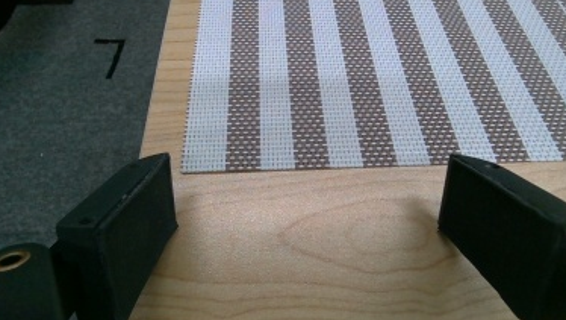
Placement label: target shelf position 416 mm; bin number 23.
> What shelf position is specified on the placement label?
416 mm
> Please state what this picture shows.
The picture shows a striped woven mat lying on a light wooden surface, viewed between two black gripper fingers.
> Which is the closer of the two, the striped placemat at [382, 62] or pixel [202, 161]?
pixel [202, 161]
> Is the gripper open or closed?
Open
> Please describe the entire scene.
A light wooden tabletop with visible grain occupies most of the view, and a mat with white and brown stripes lies flat upon it. Two black gripper fingers extend into the image from the left and right. A dark grey textured surface with a small black mark is visible beyond the left edge of the tabletop.
